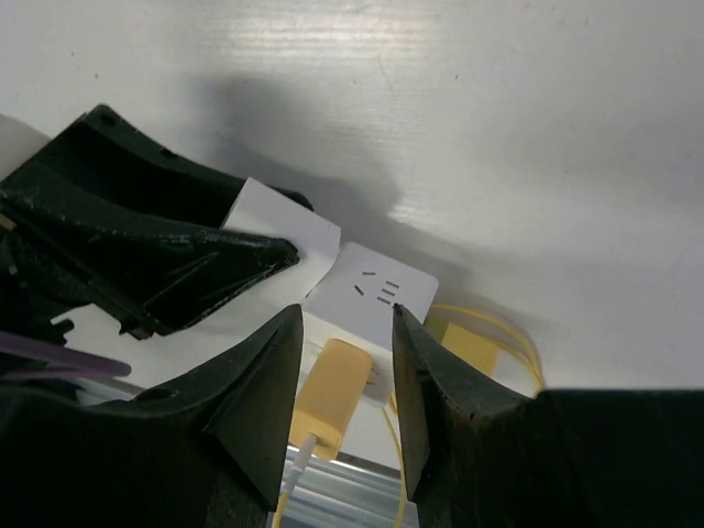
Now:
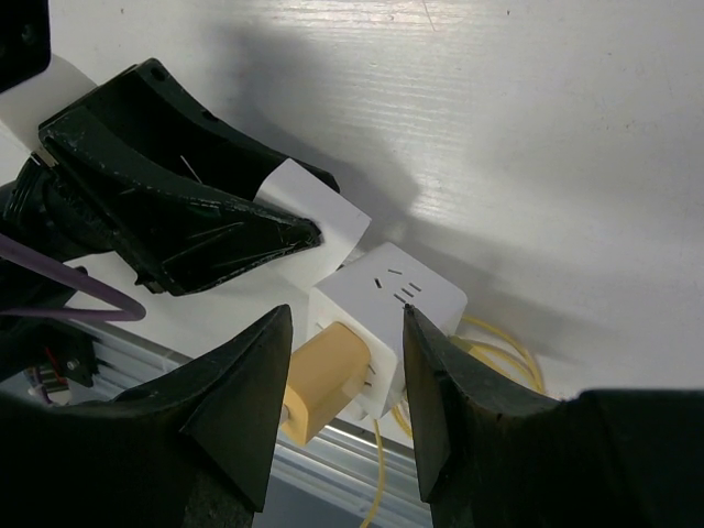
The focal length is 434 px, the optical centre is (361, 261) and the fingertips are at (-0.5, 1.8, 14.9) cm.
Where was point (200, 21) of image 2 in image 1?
[172, 75]
